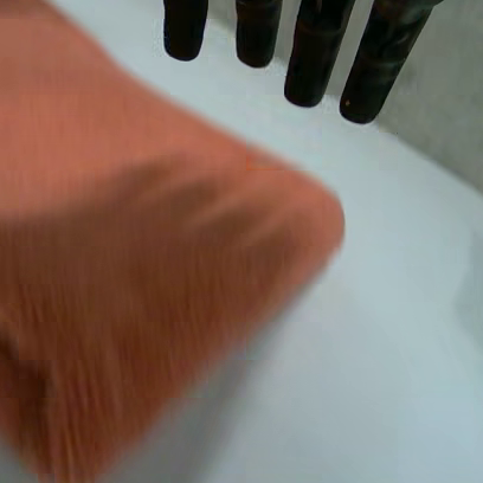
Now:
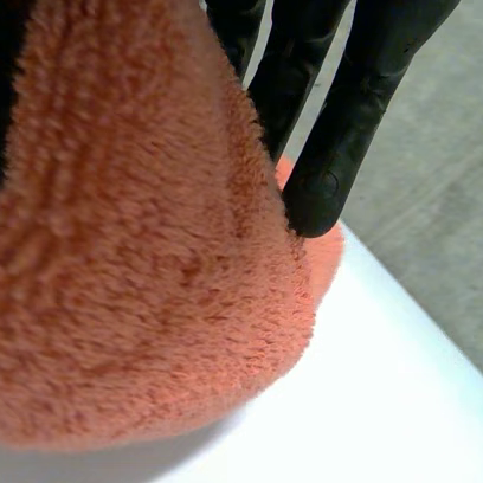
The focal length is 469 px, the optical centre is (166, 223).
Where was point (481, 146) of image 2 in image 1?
out of view
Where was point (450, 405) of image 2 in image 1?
[298, 119]
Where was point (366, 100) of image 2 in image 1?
moved
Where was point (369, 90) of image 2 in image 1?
moved
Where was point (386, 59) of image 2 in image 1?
moved
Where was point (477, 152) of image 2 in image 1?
out of view
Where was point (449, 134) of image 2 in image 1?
out of view
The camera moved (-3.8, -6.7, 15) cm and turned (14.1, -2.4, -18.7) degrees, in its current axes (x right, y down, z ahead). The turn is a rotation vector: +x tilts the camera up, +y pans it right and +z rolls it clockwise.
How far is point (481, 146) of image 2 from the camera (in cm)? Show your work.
Same point in image 1: out of view, so can't triangulate
Estimated depth ≈ 51.1 cm
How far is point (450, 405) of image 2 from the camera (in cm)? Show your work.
Same point in image 1: (298, 119)
Lens distortion: small
With the camera's turn undone = (298, 119) rotated by (-14.1, 2.4, 18.7) degrees = (325, 284)
Shift in x = 325 − 450 = -125 px
Pixels from centre = 325 − 166 = 159 px
Depth = (focal length × move right − pixels from centre × move ahead) ÷ shift = (469 × (-3.8) − 159 × 15) ÷ (-125) = (-1782.2 − 2385) ÷ (-125) = -4167.2 ÷ (-125) = 33.3 cm
